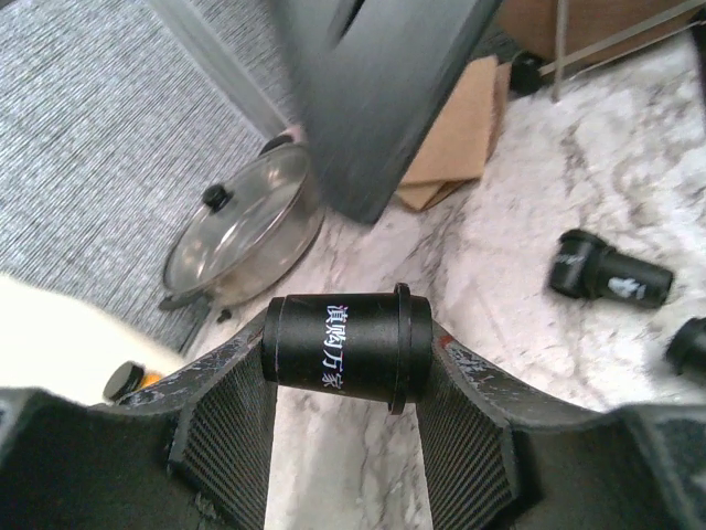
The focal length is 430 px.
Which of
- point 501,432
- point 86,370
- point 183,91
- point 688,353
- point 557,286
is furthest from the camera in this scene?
point 183,91

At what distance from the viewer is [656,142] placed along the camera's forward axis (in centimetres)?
35.0

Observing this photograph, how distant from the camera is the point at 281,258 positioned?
0.535m

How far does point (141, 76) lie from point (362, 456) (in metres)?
0.661

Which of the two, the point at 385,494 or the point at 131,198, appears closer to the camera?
the point at 385,494

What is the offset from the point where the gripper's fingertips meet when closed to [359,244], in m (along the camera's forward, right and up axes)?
(0.368, 0.014, 0.044)

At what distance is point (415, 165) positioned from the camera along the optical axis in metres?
0.481

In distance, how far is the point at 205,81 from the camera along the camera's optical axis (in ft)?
2.521

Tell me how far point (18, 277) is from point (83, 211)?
0.119 m

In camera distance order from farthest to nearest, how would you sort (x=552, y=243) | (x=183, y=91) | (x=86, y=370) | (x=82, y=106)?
(x=183, y=91), (x=82, y=106), (x=86, y=370), (x=552, y=243)

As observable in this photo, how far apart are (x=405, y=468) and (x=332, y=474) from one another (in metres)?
0.064

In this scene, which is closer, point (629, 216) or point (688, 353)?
point (688, 353)

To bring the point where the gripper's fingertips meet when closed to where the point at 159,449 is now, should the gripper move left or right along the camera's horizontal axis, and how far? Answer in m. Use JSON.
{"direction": "left", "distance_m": 0.019}

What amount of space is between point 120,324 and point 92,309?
0.034 meters

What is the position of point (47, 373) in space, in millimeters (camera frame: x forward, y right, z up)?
(407, -291, -102)

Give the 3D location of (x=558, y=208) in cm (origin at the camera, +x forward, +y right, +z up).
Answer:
(36.7, 17.6, 5.0)

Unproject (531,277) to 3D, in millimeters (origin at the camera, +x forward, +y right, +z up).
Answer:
(337, 140, -9)

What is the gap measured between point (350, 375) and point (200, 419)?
0.058 m

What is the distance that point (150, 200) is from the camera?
67.2cm

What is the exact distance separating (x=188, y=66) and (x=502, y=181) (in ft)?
1.954

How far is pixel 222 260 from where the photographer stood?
2.205 feet

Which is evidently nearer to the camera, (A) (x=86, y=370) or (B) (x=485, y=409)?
(B) (x=485, y=409)

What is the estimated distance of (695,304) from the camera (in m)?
0.254

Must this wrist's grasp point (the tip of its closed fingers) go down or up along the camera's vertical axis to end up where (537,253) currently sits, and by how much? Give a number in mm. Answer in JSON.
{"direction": "up", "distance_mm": 29}

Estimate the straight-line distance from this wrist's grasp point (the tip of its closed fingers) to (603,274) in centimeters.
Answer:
20.8

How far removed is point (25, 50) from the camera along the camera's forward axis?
55.9cm

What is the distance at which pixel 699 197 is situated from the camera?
29.8cm
